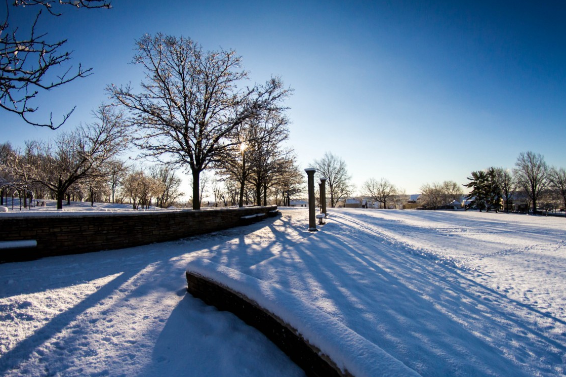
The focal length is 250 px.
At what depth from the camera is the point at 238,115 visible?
1213 centimetres

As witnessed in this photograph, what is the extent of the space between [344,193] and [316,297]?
4237 centimetres

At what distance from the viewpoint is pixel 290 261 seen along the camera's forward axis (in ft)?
18.8

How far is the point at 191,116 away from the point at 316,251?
362 inches

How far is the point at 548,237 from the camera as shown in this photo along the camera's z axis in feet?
44.0

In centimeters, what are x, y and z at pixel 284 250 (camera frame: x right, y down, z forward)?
(6, 175, 694)

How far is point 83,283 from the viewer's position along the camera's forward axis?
4.35m

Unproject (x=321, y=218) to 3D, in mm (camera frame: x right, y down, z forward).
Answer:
(2026, 1555, 12825)

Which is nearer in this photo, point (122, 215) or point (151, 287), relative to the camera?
point (151, 287)

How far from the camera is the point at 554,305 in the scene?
181 inches

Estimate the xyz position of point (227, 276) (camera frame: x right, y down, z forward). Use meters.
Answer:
(-0.76, 1.21, 3.42)

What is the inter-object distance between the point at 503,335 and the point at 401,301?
1.34m

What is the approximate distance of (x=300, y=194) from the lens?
36281 millimetres

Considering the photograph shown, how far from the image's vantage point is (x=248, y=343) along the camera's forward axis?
272cm

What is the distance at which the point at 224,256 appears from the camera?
20.8 feet

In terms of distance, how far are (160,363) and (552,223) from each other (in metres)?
30.3

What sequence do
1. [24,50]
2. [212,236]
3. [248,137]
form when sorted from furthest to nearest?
[248,137]
[212,236]
[24,50]

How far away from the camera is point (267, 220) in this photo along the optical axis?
1490cm

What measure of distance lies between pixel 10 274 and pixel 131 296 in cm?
266

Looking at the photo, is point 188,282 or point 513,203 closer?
point 188,282

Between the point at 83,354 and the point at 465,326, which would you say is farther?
the point at 465,326

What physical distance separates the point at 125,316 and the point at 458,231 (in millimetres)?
17028

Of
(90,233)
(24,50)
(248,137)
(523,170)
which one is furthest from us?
(523,170)
